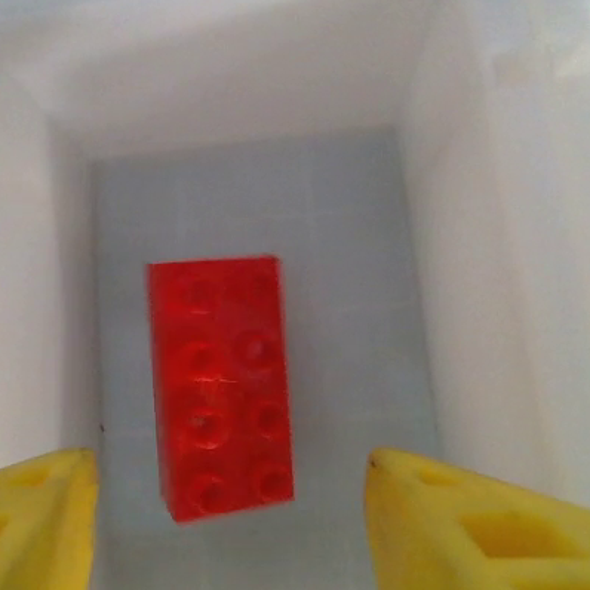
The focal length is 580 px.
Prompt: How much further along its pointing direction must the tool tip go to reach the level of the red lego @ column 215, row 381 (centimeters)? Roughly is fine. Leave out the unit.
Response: 4

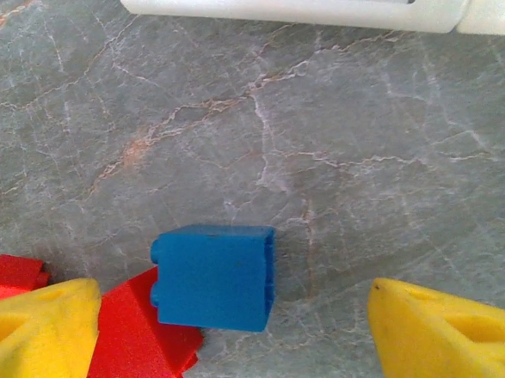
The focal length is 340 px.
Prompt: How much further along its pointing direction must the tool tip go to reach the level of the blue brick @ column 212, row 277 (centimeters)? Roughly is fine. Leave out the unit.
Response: 2

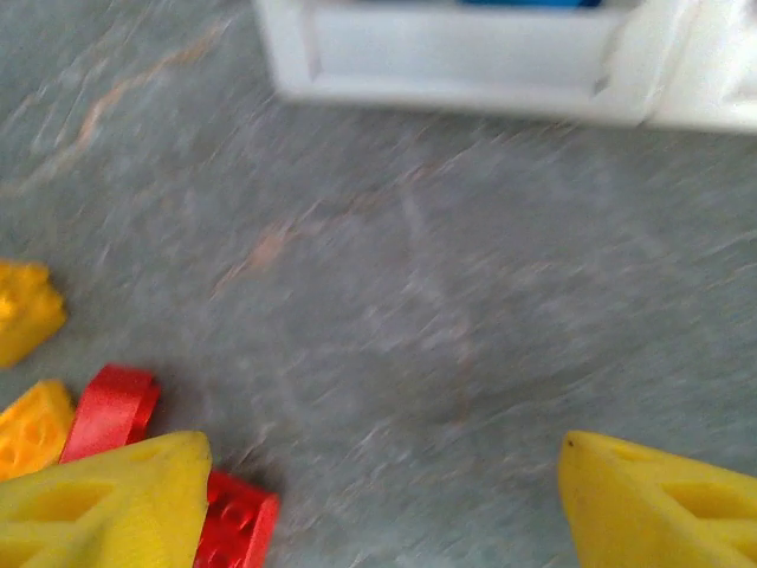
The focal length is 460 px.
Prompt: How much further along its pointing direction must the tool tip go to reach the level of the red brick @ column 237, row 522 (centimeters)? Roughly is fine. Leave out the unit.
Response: 4

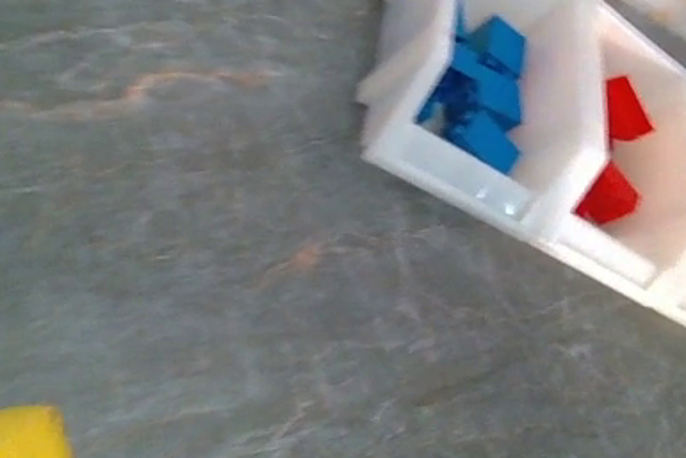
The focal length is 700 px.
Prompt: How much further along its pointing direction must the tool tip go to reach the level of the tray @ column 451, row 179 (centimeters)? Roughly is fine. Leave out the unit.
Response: 28

